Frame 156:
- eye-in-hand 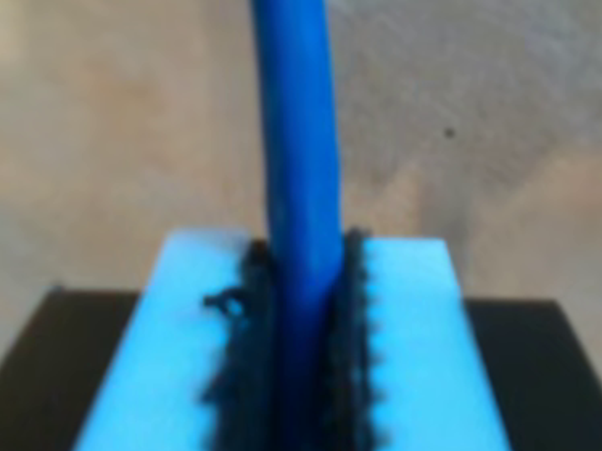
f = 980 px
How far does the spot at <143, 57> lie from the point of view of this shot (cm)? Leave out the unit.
11.4
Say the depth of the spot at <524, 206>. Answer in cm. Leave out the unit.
11.7
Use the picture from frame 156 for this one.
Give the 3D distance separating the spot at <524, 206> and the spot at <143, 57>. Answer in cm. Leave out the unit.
4.8
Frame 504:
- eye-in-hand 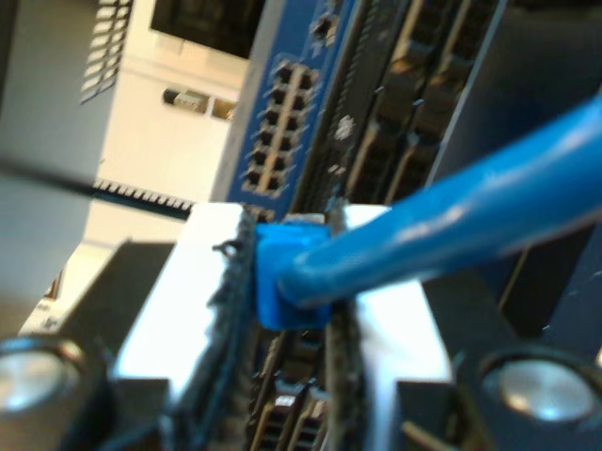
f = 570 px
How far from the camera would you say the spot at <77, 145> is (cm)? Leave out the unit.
60.9
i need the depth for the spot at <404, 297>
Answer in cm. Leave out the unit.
7.9
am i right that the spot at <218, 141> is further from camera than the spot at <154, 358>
yes
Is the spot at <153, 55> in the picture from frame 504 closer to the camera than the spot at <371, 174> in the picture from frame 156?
no
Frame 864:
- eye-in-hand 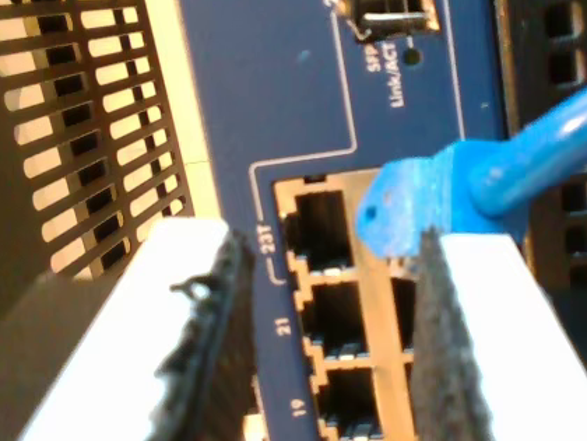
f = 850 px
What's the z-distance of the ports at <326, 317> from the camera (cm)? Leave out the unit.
13.5
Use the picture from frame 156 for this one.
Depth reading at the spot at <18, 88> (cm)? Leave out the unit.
11.9
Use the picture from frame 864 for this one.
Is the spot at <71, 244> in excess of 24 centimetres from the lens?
yes
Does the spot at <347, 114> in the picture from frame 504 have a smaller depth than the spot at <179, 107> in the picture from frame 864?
yes
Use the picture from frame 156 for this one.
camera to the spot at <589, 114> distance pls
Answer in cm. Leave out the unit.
11.0
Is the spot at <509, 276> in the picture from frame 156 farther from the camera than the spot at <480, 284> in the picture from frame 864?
yes
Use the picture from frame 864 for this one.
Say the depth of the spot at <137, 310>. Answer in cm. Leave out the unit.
8.6
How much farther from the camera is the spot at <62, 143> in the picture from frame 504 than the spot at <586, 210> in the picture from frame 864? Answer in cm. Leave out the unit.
43.8
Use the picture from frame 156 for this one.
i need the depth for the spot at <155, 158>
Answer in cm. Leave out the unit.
12.1
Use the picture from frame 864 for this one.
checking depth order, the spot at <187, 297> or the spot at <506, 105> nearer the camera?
spot at <187, 297>
